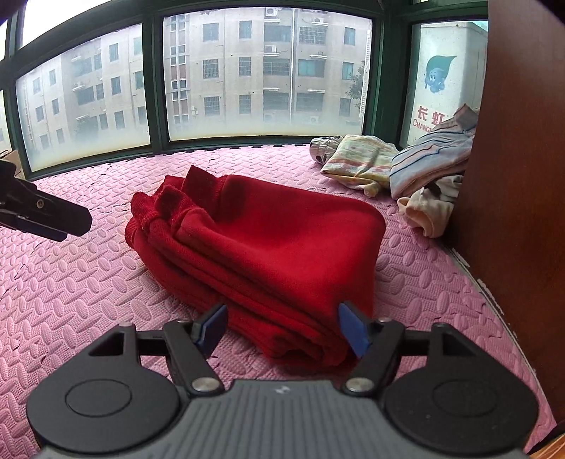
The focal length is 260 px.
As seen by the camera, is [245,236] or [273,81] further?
[273,81]

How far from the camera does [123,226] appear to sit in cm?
33.6

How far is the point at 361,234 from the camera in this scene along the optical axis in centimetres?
21.7

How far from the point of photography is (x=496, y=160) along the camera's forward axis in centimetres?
20.4

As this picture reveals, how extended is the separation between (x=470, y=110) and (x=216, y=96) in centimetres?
59.9

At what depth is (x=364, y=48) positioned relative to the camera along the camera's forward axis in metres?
0.550

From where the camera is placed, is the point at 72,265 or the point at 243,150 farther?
the point at 243,150

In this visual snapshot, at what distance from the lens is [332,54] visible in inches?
22.19

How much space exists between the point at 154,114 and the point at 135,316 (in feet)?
1.927

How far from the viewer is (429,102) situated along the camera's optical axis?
2.392ft

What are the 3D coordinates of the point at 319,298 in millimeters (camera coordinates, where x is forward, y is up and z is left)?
(156, -33, -22)

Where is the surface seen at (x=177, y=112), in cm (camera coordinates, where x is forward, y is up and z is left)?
(61.7, 36.5, 29.0)

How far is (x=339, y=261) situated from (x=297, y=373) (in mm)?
88

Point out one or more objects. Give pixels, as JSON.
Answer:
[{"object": "red garment", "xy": [268, 247]}, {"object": "window", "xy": [265, 70]}, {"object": "brown wooden panel", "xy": [522, 176]}]

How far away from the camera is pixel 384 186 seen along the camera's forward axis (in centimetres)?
41.4

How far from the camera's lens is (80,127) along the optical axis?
1.902ft

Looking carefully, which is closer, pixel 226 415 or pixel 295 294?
pixel 226 415

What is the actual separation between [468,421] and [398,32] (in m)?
0.788
